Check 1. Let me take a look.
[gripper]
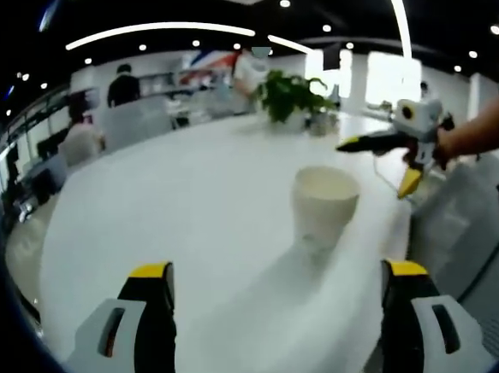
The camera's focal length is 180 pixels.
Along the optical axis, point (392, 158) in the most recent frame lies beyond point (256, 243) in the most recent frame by 27.2 cm.
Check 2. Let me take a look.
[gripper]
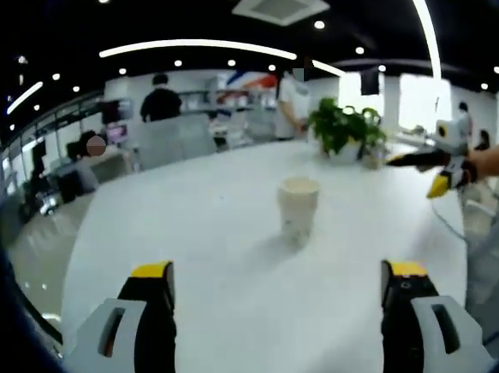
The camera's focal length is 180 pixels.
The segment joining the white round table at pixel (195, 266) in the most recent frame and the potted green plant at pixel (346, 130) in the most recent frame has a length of 72.2 cm.
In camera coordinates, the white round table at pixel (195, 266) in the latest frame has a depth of 28.0 cm.
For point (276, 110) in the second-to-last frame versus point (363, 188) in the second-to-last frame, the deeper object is point (276, 110) in the second-to-last frame.
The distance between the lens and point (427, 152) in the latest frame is 22.6 cm.
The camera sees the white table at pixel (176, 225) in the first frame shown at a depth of 29.9 cm.
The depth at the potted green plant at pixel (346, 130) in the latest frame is 65.2 cm.
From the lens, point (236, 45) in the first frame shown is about 475.3 cm away.
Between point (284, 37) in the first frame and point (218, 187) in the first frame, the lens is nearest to point (218, 187) in the first frame.
